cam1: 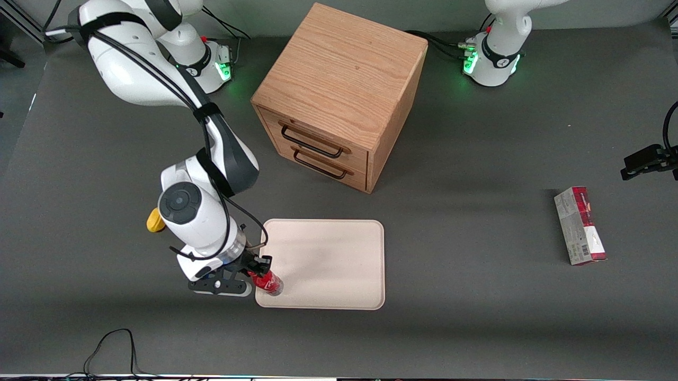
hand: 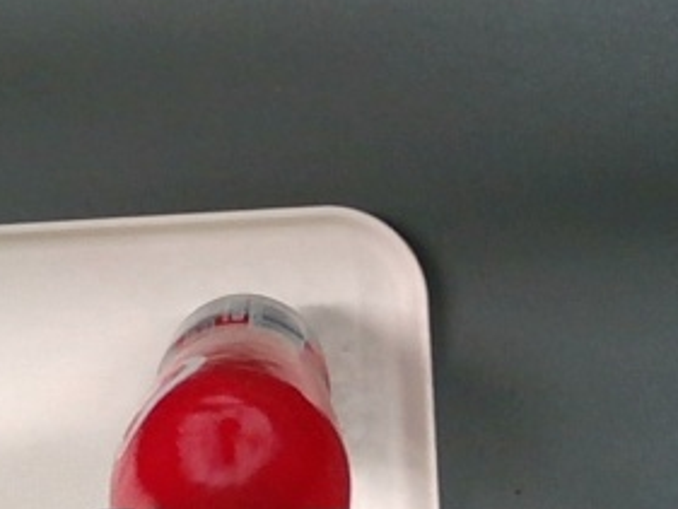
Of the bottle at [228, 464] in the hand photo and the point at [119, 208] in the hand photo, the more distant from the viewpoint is the point at [119, 208] in the hand photo.
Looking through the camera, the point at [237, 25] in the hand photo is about 0.339 metres away.
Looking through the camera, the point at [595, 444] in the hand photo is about 0.335 metres away.
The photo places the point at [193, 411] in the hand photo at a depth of 0.166 metres.
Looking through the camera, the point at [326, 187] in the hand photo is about 0.337 metres away.
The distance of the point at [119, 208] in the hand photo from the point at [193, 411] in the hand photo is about 0.184 metres.
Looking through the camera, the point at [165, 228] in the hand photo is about 0.334 metres away.
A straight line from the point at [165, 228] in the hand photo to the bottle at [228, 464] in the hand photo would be 0.189 metres long.
